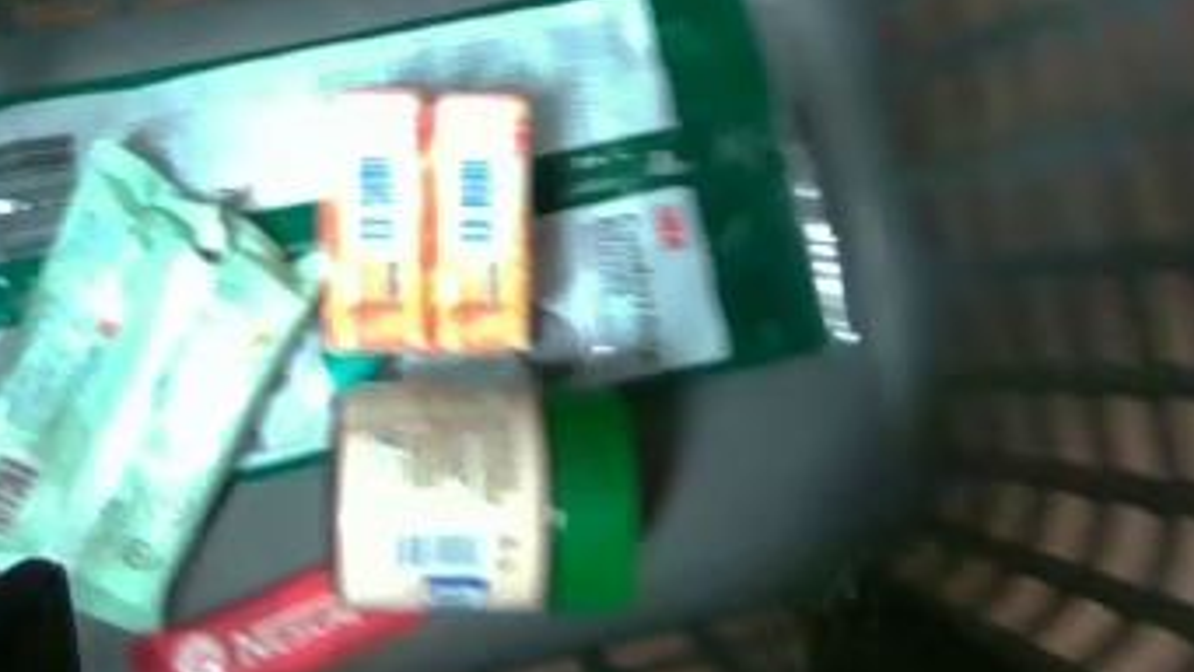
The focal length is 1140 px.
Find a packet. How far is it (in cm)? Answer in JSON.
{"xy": [75, 470], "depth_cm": 33.8}
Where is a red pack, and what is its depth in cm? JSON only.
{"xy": [285, 635], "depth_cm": 35.6}
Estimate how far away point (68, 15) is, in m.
0.356
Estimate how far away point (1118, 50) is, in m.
0.301
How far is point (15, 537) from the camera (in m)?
0.338
